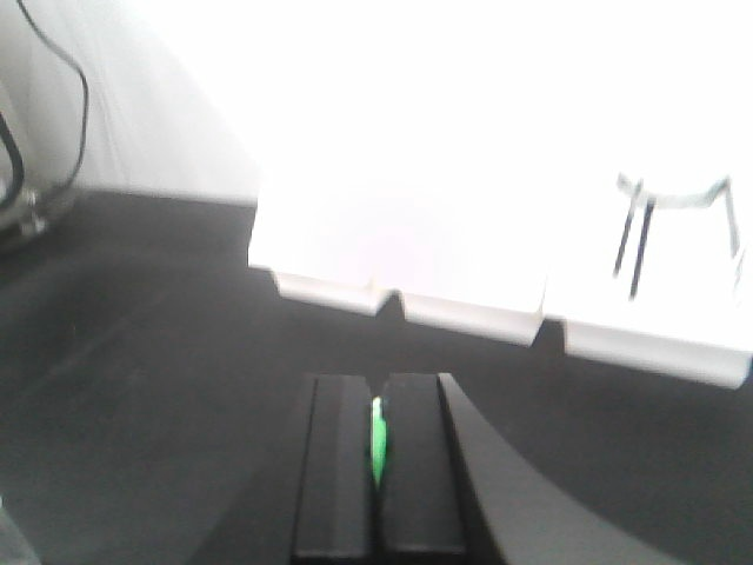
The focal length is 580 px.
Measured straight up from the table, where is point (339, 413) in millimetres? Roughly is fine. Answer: 266
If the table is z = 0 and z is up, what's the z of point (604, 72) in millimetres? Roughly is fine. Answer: 177
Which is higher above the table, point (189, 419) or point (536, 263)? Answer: point (536, 263)
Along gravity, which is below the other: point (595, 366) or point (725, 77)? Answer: point (595, 366)
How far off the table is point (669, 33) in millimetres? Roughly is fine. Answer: 209
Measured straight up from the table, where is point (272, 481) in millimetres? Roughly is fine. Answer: 270
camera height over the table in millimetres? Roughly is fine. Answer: 335
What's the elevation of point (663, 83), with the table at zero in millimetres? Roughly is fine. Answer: 165
